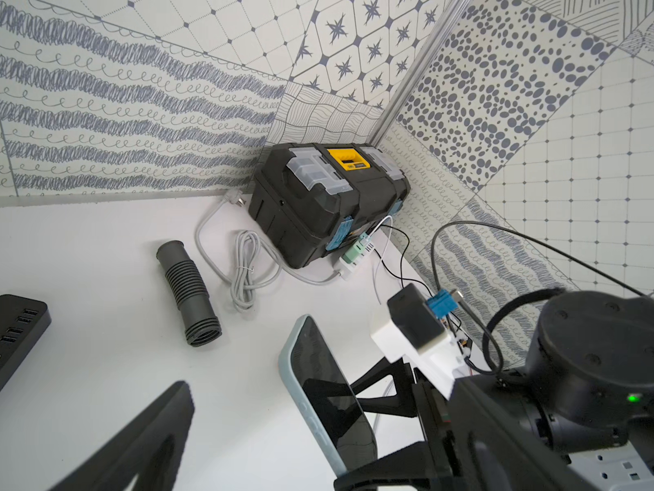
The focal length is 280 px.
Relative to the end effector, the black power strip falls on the left.
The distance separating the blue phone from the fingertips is fourteen centimetres.
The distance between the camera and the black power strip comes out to thirty centimetres.
